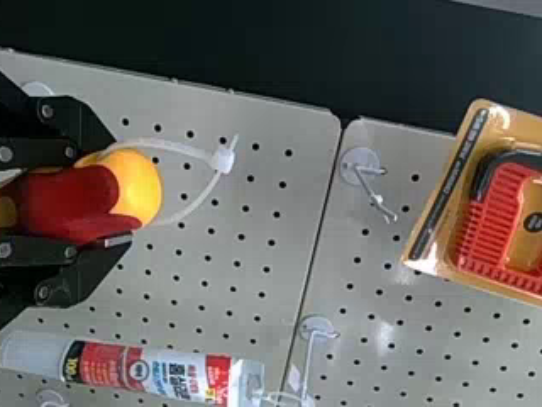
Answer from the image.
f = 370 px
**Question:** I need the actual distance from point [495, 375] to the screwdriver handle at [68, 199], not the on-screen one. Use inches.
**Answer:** ~16.9 inches.

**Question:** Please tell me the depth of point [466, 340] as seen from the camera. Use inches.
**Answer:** ~14.2 inches.

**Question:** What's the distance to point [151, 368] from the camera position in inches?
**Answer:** ~11.2 inches.

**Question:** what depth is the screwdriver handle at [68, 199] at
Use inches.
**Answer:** ~4.5 inches.

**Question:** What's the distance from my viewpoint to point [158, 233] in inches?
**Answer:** ~14.0 inches.

